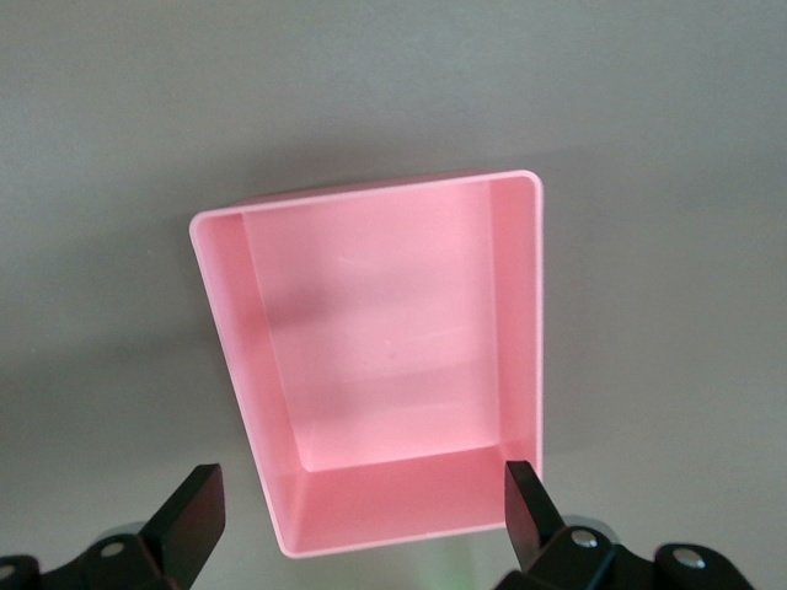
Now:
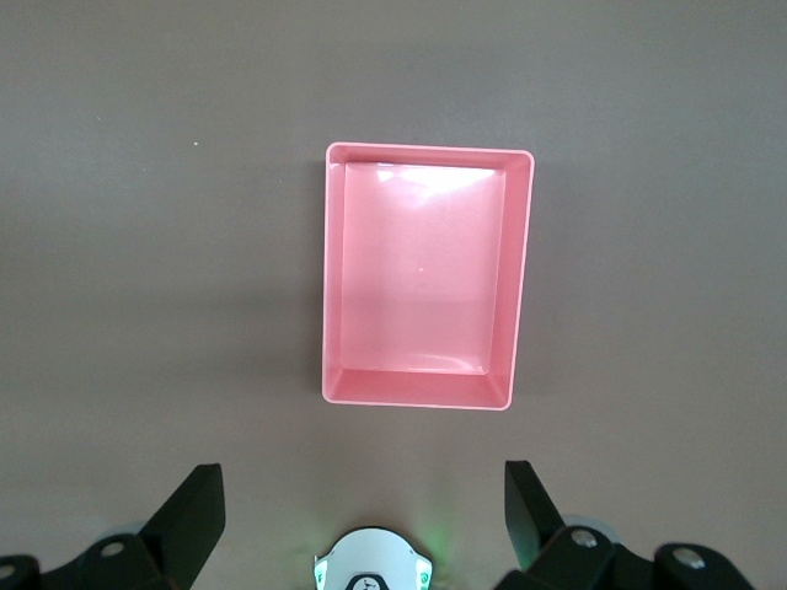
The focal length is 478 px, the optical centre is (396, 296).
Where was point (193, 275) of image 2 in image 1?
[62, 403]
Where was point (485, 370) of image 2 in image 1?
[494, 439]
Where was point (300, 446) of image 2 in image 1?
[275, 564]
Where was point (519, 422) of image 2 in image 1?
[545, 487]
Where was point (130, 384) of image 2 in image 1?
[26, 544]
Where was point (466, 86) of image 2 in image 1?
[405, 52]
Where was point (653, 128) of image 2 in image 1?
[710, 70]
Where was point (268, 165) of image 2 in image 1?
[118, 234]
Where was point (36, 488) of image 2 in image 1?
out of view
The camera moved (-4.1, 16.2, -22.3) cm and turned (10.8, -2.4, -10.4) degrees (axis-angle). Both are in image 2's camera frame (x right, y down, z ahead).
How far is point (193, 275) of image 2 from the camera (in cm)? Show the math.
In image 1: (62, 403)
Lens distortion: small
Without the rotation = (62, 403) rotated by (-10.8, 2.4, 10.4) degrees = (53, 434)
Parallax in y = 434 − 275 = 159 px
Pixels from centre = 434 − 296 = 138 px
Depth = (focal length × move down − pixels from centre × move ahead) ÷ parallax = (478 × 16.2 − 138 × (-22.3)) ÷ 159 = (7743.6 − (-3077.4)) ÷ 159 = 10821 ÷ 159 = 68.1 cm
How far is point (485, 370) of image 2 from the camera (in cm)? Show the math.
In image 1: (494, 439)
Lens distortion: small
Without the rotation = (494, 439) rotated by (-10.8, 2.4, 10.4) degrees = (485, 565)
Parallax in y = 565 − 370 = 195 px
Pixels from centre = 565 − 296 = 269 px
Depth = (focal length × move down − pixels from centre × move ahead) ÷ parallax = (478 × 16.2 − 269 × (-22.3)) ÷ 195 = (7743.6 − (-5998.7)) ÷ 195 = 13742.3 ÷ 195 = 70.5 cm
